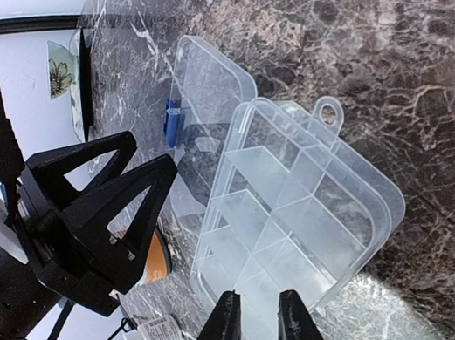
Prompt: If this photo were flipped vertically, which side of the lid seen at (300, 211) would the white bottle seen at (159, 334) appear on, left or right?
Response: Left

Prompt: If a robot cleared objects in order of distance from the camera, farthest first, would the lid be cleared before the white bottle seen at (159, 334)?
Response: No

Prompt: Ignoring the half of the frame that the lid is missing from, which half remains to look at, right or left?
Response: Right

Prompt: Plotting raw top-origin pixel (x, y) centers on a standard y-up chart, which point sits nearer the chart's bottom, the lid or the white bottle seen at (159, 334)?
Response: The lid

Prompt: Would nudging the white bottle seen at (159, 334) a little to the left in the camera's view make the gap between the white bottle seen at (159, 334) and the gripper larger or smaller?
Response: Larger

